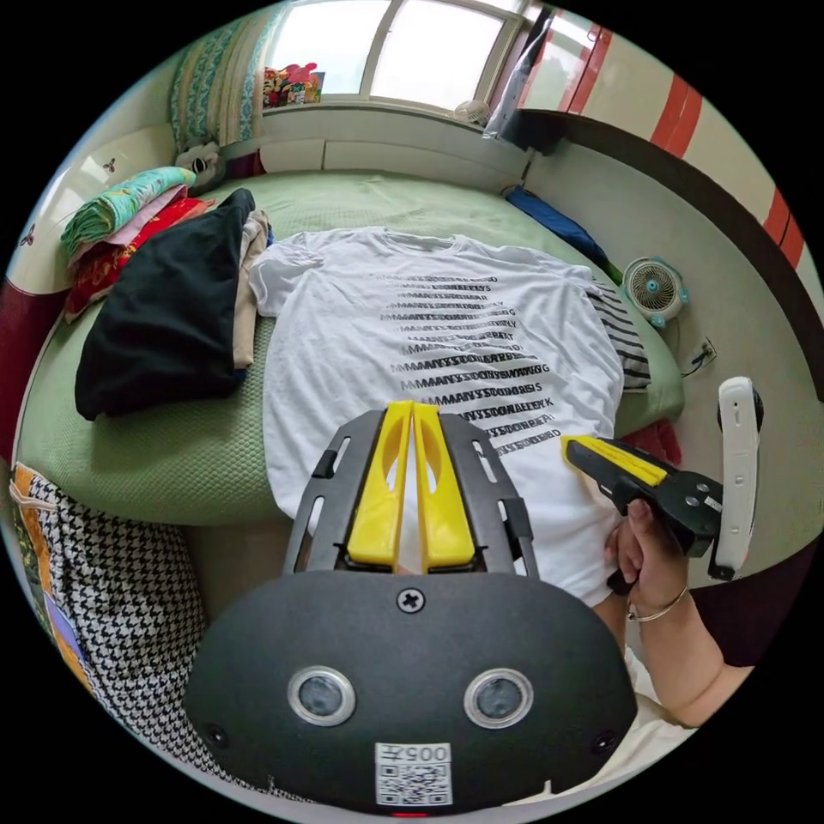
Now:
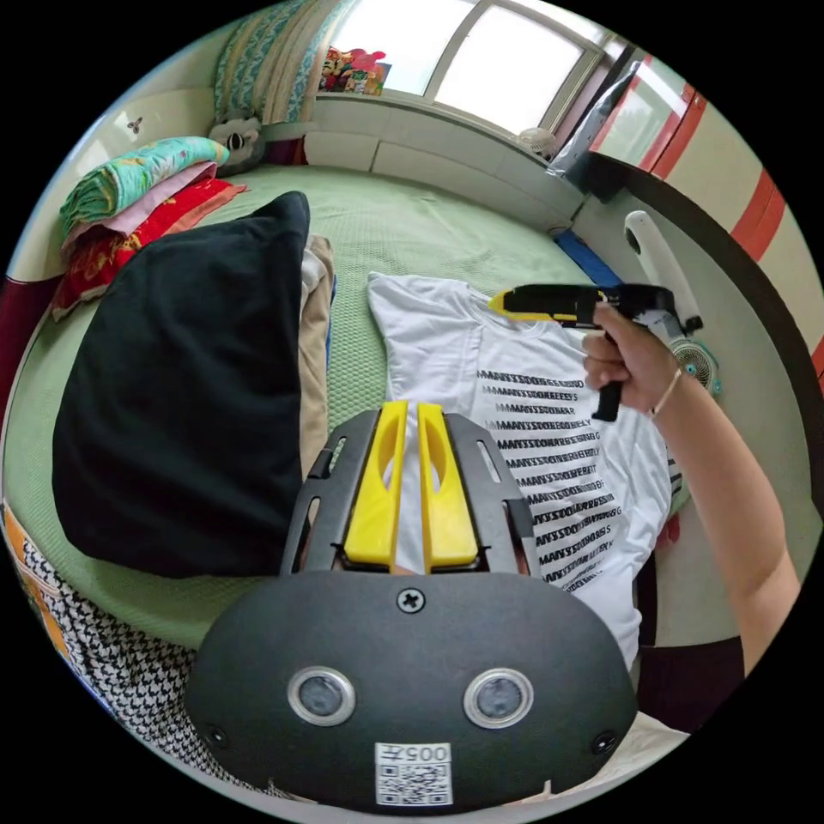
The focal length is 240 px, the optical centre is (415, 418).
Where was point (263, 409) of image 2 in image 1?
[216, 289]
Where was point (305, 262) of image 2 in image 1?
[247, 224]
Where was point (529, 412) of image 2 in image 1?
[433, 297]
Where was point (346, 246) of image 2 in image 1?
[290, 222]
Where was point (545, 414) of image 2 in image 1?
[451, 298]
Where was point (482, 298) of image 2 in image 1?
[401, 235]
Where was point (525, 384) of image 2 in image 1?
[432, 281]
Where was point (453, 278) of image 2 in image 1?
[374, 226]
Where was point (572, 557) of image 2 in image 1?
[486, 401]
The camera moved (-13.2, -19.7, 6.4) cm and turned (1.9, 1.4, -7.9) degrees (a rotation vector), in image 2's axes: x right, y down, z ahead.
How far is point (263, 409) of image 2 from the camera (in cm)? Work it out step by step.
Same point in image 1: (216, 289)
Lens distortion: too large to triangulate
Estimated depth ≈ 16.7 cm
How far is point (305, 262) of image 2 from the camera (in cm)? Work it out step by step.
Same point in image 1: (247, 224)
Lens distortion: too large to triangulate
Estimated depth ≈ 21.7 cm
